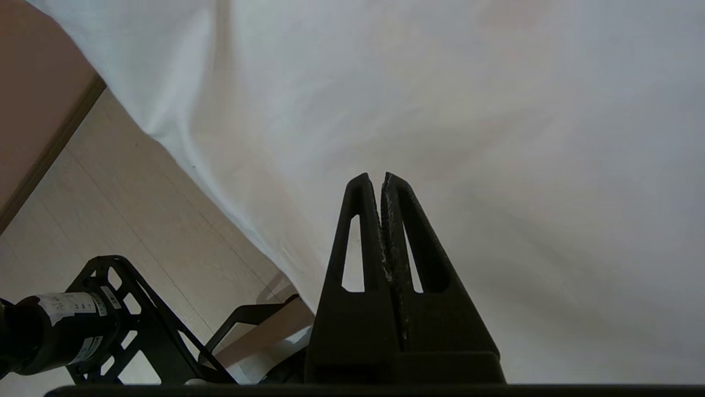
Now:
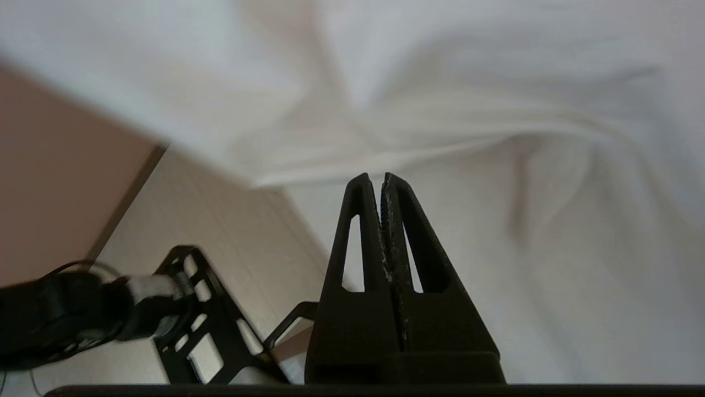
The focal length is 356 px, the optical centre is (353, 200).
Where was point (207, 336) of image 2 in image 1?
[139, 354]
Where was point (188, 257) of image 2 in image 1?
[110, 268]
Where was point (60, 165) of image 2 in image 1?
out of view
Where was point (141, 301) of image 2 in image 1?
[60, 321]
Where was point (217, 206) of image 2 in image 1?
[130, 213]
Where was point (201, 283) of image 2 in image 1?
[129, 296]
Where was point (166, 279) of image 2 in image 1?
[86, 295]
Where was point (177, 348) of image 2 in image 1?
[103, 372]
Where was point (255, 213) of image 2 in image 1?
[177, 218]
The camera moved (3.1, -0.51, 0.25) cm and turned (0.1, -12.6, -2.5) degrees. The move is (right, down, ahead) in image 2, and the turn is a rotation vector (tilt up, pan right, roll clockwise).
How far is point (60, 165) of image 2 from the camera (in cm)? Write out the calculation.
Match in image 1: out of view, so can't triangulate
Depth ≈ 131.4 cm
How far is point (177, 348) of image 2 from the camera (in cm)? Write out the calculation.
Match in image 1: (103, 372)
Lens distortion: small
Without the rotation = (103, 372) rotated by (-0.1, 12.6, 2.5) degrees = (199, 345)
Parallax in x = 199 - 177 = 22 px
Pixels from centre = 199 - 353 = -154 px
Depth = (focal length · move right - pixels from centre · move ahead) / parallax = (356 · 3.1 - (-154) · 0.25) / 22 = (1103.6 - (-38.5)) / 22 = 1142.1 / 22 = 51.9 cm
